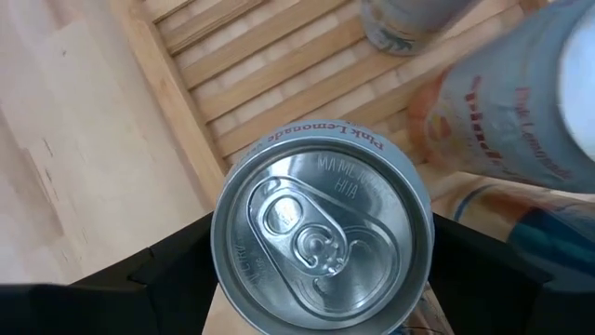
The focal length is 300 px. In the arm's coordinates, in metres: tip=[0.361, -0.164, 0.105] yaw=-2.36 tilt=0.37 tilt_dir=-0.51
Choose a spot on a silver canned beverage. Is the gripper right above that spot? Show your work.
Silver canned beverage: pixel (323, 227)
Spot straight below the gripper: (324, 221)
Error right in the picture ≈ -0.001 m
Error up in the picture ≈ 0.004 m
Picture right, in the arm's axes = (cos(yaw), sin(yaw)) = (cos(-2.36), sin(-2.36)) = (-0.710, -0.704)
Picture up, in the arm's axes = (-sin(yaw), cos(yaw)) = (0.704, -0.710)
Move = error right × picture right + error up × picture up = -0.001 × (-0.710, -0.704) + 0.004 × (0.704, -0.710) = (0.004, -0.002) m
New position = tip + move = (0.361, -0.164) + (0.004, -0.002) = (0.365, -0.166) m
Distance to move = √(0.004² + (-0.002)²) = 0.004 m
Lined up (within 0.02 m)? 0.004 < 0.02, so yes
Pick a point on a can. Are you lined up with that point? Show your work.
Can: pixel (500, 119)
Spot straight below the gripper: (324, 221)
Error right in the picture ≈ 0.059 m
Error up in the picture ≈ 0.035 m
Picture right, in the arm's axes = (cos(yaw), sin(yaw)) = (cos(-2.36), sin(-2.36)) = (-0.710, -0.704)
Picture up, in the arm's axes = (-sin(yaw), cos(yaw)) = (0.704, -0.710)
Move = error right × picture right + error up × picture up = 0.059 × (-0.710, -0.704) + 0.035 × (0.704, -0.710) = (-0.017, -0.066) m
New position = tip + move = (0.361, -0.164) + (-0.017, -0.066) = (0.344, -0.230) m
Distance to move = √((-0.017)² + (-0.066)²) = 0.068 m
Lined up (within 0.02 m)? 0.068 ≥ 0.02, so no
